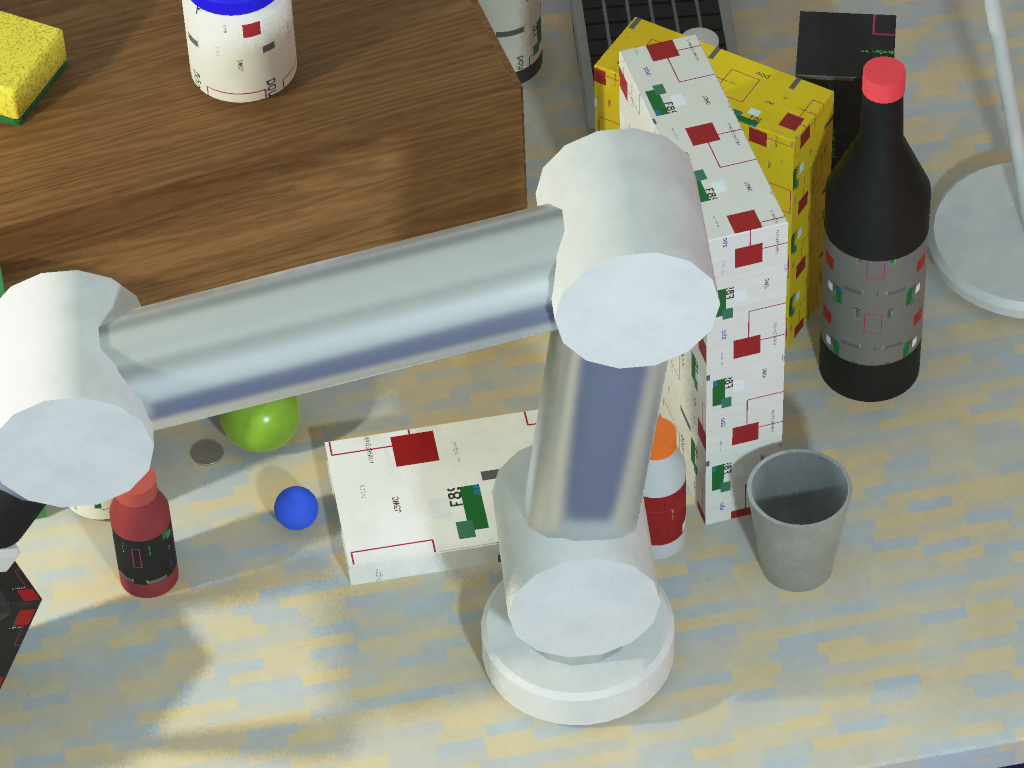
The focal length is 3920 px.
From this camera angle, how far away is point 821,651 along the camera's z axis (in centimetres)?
277.2

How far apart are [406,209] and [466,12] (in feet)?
0.504

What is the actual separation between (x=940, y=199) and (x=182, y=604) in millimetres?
687

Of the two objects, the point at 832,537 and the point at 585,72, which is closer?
the point at 832,537

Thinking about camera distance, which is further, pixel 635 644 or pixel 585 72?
pixel 585 72

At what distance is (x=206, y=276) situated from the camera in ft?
9.399

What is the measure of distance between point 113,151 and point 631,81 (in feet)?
1.238

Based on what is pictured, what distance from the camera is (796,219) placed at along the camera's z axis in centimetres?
288.2

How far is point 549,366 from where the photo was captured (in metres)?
2.550

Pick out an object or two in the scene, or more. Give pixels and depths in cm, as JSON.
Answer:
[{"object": "coin", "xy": [207, 453], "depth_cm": 291.5}, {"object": "bottle", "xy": [144, 539], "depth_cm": 277.7}]

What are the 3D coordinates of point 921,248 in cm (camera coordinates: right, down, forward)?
(29.6, -9.8, 283.6)

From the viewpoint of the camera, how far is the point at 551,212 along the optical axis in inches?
97.05

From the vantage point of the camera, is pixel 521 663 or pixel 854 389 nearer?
pixel 521 663

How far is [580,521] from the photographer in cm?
261.5

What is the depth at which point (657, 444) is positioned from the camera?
2758 mm

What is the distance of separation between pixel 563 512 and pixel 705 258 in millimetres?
254

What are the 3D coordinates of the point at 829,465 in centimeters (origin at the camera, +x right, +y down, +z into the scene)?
(22.6, 5.8, 278.5)

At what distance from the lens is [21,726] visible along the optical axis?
2.748 meters
